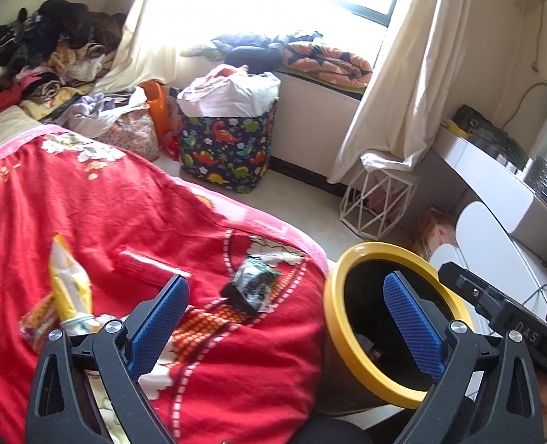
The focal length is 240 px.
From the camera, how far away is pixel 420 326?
73 millimetres

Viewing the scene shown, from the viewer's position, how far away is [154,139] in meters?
1.302

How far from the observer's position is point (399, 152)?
44.09 inches

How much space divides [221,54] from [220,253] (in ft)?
4.911

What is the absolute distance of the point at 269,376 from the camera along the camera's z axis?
197 millimetres

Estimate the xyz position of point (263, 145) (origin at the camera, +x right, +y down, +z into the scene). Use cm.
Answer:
(-5.5, -40.2, 121.7)

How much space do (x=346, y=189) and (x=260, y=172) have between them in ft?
1.837

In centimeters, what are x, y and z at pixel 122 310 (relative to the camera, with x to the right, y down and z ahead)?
(-15.4, 9.1, 19.6)

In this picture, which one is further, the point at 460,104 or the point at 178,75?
the point at 178,75

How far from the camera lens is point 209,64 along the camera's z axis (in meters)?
1.304

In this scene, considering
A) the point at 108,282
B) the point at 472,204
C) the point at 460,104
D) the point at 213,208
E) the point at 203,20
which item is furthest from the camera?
the point at 203,20

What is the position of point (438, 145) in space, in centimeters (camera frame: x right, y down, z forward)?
(86.8, -39.8, 99.7)

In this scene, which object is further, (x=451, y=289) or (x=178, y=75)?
(x=178, y=75)

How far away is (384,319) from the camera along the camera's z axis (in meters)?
0.416

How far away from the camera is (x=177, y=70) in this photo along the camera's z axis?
132.7cm

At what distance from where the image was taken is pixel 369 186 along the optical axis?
4.193ft

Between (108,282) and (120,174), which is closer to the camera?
(108,282)

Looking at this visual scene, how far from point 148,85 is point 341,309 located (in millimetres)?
1603

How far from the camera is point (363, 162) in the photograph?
1124 millimetres

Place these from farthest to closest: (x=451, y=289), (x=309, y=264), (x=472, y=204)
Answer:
(x=472, y=204) > (x=309, y=264) > (x=451, y=289)

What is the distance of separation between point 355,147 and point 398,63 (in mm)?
529

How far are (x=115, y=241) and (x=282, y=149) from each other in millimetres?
1365
